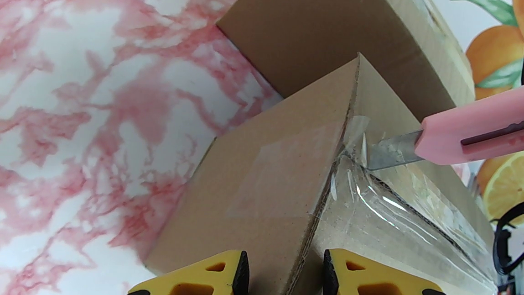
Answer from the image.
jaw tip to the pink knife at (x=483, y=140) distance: 7.8 cm
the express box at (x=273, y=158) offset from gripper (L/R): right by 0.3 cm
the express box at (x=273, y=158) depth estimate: 14.9 cm
